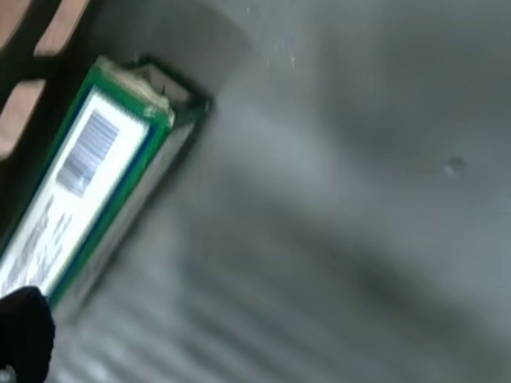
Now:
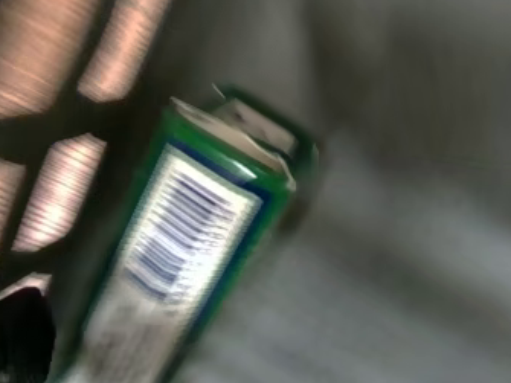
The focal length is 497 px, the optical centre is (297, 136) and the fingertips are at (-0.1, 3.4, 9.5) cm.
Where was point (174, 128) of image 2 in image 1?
[99, 77]
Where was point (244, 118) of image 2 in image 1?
[152, 77]
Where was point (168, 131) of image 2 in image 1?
[95, 79]
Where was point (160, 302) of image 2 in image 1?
[78, 197]
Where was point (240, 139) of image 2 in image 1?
[142, 85]
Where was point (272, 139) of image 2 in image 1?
[170, 93]
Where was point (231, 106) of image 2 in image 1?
[145, 69]
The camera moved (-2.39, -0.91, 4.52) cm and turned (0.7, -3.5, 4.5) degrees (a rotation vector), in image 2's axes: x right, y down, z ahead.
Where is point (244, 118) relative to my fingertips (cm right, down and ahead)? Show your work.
In image 1: (152, 77)
Lens distortion: small
Without the rotation = (152, 77) rotated by (-0.7, 3.5, -4.5) degrees = (181, 94)
Disparity in x = 181 - 244 = -63 px
Pixels from centre = 181 - 297 = -116 px
Depth = (focal length * move right - pixels from centre * move ahead) / disparity = (497 * (-2.39) - (-116) * 4.52) / (-63) = (-1187.83 - (-524.32)) / (-63) = -663.51 / (-63) = 10.5 cm
Right of the camera = (x - centre x) * depth / focal length = (244 - 297) * 10.5 / 497 = -1.1 cm
Down from the camera = (y - centre y) * depth / focal length = (118 - 136) * 10.5 / 497 = -0.4 cm
Offset = (right, down, depth) - fingertips = (-1.1, -0.4, 10.5) - (-0.1, 3.4, 9.5) = (-1.0, -3.8, 1.0) cm
Between the fingers? no
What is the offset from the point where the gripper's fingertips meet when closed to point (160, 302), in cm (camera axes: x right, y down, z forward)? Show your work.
In image 1: (78, 197)
Lens distortion: small
Without the rotation = (78, 197) rotated by (-0.7, 3.5, -4.5) degrees = (118, 217)
Disparity in y = 217 - 302 = -85 px
Pixels from centre = 217 - 136 = 81 px
Depth = (focal length * move down - pixels from centre * move ahead) / disparity = (497 * (-0.91) - 81 * 4.52) / (-85) = (-452.27 - 366.12) / (-85) = -818.39 / (-85) = 9.6 cm
Right of the camera = (x - centre x) * depth / focal length = (160 - 297) * 9.6 / 497 = -2.6 cm
Down from the camera = (y - centre y) * depth / focal length = (302 - 136) * 9.6 / 497 = 3.2 cm
Offset = (right, down, depth) - fingertips = (-2.6, 3.2, 9.6) - (-0.1, 3.4, 9.5) = (-2.5, -0.2, 0.1) cm
Between the fingers? maybe
